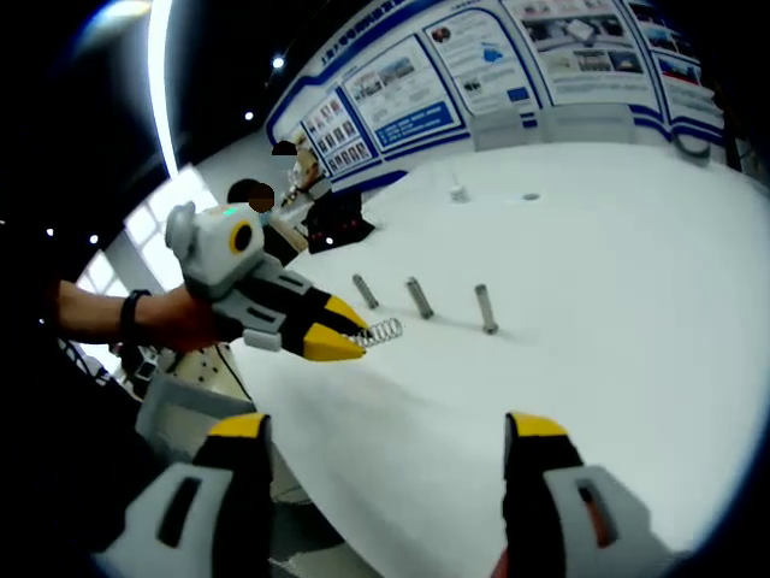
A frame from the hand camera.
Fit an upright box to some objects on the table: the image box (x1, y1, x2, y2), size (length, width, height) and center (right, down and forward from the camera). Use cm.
- metal bolt: [475, 284, 499, 335]; [1.3, 1.2, 5.5]; [9.8, 2.3, 23.0] cm

